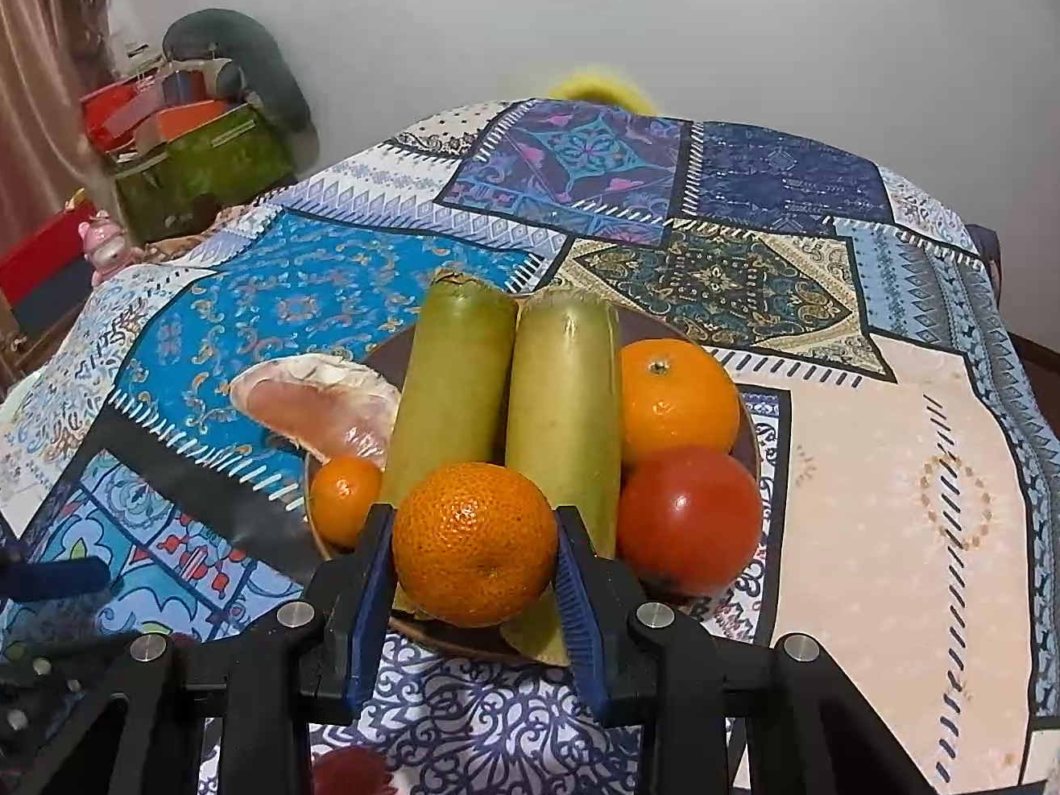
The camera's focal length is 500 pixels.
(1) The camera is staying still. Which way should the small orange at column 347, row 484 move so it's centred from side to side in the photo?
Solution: right
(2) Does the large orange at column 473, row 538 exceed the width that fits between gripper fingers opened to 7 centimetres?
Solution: no
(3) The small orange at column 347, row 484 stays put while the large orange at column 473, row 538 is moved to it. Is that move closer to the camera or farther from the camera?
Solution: farther
